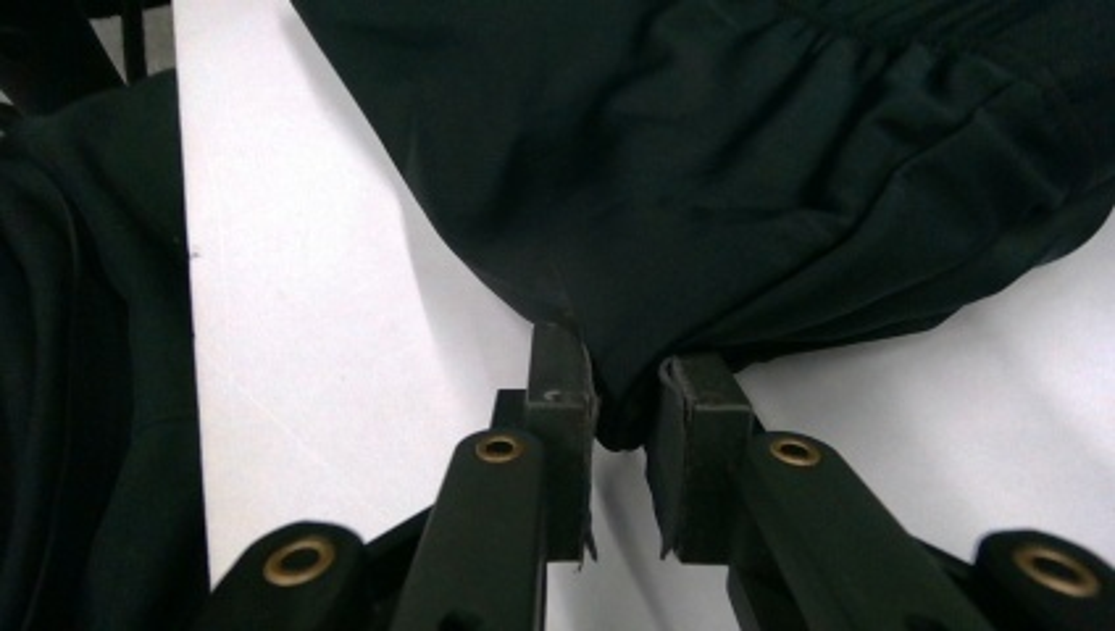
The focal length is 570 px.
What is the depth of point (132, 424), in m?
0.201
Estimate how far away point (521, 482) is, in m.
0.061
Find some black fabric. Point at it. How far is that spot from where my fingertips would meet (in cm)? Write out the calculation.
Where the fingertips would meet: at (601, 348), depth ≈ 11.2 cm
Black fabric: at (748, 177), depth ≈ 9.6 cm
Forward = object depth − fingertip depth = 9.6 − 11.2 = -1.6 cm
Right of the fingertips ≈ 2.3 cm
Down from the fingertips ≈ -3.0 cm
Straight-line distance = √(forward² + right² + down²) = √((-1.6)² + 2.3² + (-3.0)²) = 4.1 cm
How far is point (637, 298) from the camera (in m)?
0.089
